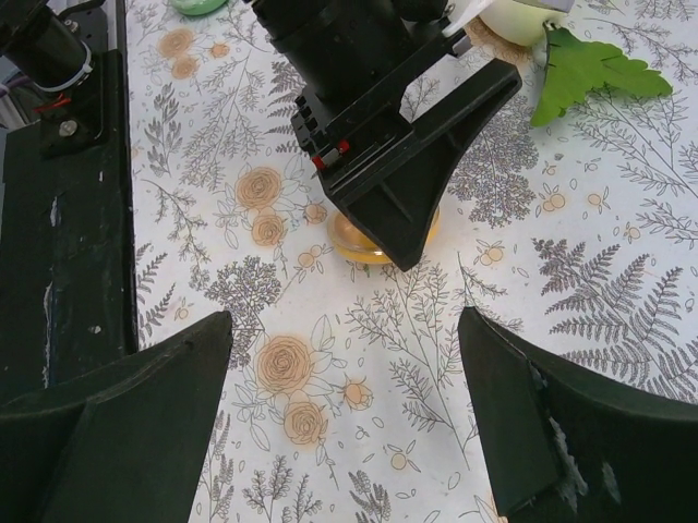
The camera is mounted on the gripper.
Question: For the log: distance between the surface at x=510, y=240 and the surface at x=641, y=206? A rough figure will do.
Answer: 90 mm

Question: what's the real distance the surface at x=94, y=378 to the surface at x=12, y=386
A rough figure will do.
Answer: 325 mm

Question: If you stretched a string from the surface at x=345, y=280 straight to the surface at x=267, y=211, how long would it be? A rough figure will do.
Answer: 89 mm

Question: What's the distance from my viewpoint to the surface at x=158, y=390? A rough figure will do.
Answer: 92 mm

Question: Find which of the surface at x=94, y=378 and the surface at x=345, y=280 lies farther from the camera.
Answer: the surface at x=345, y=280

